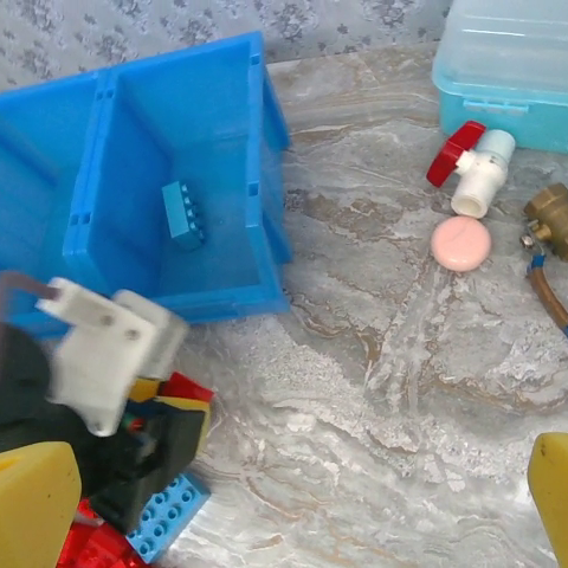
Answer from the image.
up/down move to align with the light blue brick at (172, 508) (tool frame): 23.5 centimetres down
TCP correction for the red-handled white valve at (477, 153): 15.5 centimetres to the right; 0.5 centimetres up
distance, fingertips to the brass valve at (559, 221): 35.0 centimetres
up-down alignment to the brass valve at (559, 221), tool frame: 3.8 centimetres down
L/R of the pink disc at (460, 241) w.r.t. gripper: Right
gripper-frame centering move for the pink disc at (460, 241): 13.7 centimetres to the right; 6.1 centimetres down
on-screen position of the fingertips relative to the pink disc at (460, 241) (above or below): Below
